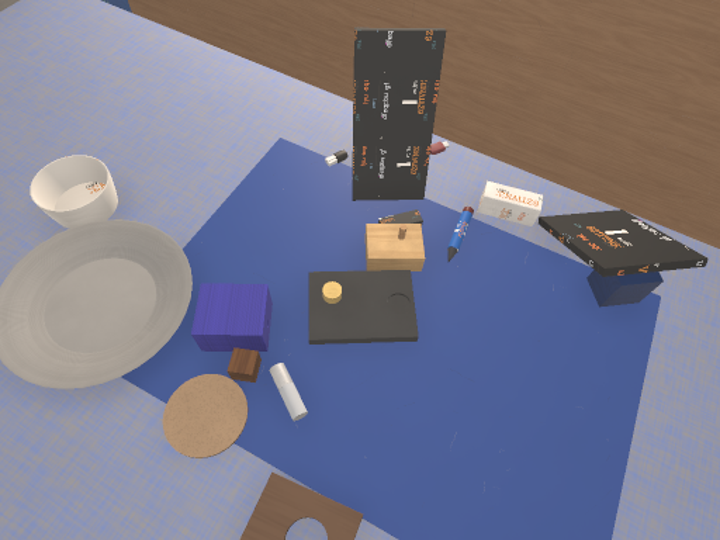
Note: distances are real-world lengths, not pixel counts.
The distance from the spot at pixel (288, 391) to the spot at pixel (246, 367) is 54 millimetres.
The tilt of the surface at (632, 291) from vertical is 1°.
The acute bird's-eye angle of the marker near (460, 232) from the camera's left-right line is 67°.
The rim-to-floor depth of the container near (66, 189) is 47 millimetres.
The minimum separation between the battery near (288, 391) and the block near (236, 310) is 25 millimetres.
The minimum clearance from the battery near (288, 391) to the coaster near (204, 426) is 36 millimetres.
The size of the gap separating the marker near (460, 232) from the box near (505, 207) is 10 millimetres.
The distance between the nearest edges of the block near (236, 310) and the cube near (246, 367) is 6 millimetres.
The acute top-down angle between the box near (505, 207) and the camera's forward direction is 77°.
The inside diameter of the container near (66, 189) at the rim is 96 millimetres.
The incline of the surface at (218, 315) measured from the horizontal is 0°.
